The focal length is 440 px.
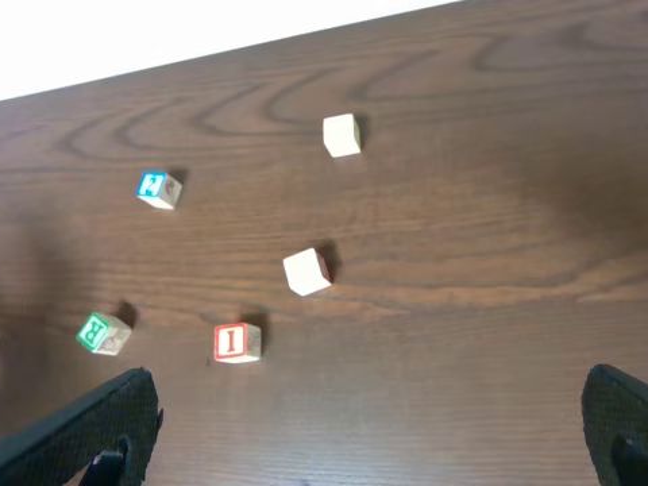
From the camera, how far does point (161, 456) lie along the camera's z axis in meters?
0.411

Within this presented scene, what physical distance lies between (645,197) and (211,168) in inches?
17.11

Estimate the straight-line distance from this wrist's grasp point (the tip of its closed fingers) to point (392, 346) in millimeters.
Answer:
291

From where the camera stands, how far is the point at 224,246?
46.7 cm

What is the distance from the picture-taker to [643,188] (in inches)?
13.75

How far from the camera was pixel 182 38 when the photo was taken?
56.3 cm

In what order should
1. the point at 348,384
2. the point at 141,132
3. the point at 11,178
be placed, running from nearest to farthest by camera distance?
the point at 348,384
the point at 141,132
the point at 11,178

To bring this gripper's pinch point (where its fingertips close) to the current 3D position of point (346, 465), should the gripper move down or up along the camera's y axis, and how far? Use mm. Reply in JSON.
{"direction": "down", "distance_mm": 147}

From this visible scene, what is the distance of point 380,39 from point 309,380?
378 millimetres

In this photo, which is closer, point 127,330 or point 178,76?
point 127,330

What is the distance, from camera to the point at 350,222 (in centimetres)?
42.9

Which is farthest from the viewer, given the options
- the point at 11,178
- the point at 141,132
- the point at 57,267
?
the point at 11,178

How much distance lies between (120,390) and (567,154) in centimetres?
40.7

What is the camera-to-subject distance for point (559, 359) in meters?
0.329

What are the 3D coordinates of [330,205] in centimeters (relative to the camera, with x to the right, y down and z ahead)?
(0.7, -3.7, 44.3)

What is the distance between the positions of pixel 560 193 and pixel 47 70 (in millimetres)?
671

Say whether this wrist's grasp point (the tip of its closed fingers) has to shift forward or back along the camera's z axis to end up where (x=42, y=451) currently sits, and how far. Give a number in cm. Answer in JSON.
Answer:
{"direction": "back", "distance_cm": 2.3}

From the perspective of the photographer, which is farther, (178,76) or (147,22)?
(178,76)

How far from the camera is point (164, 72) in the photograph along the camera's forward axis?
1.948 ft

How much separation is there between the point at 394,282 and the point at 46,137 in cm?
52.5

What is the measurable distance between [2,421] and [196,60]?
465 millimetres

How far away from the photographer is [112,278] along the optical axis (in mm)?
500

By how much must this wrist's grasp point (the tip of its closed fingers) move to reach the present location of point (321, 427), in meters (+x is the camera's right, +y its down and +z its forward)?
(-0.009, 0.122, 0.278)

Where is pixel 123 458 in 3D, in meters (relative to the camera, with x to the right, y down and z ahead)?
(-0.040, 0.043, 0.091)

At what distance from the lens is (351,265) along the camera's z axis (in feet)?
1.358

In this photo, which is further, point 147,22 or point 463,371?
point 147,22

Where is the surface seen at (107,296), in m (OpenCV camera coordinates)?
(-0.232, 0.058, 0.494)
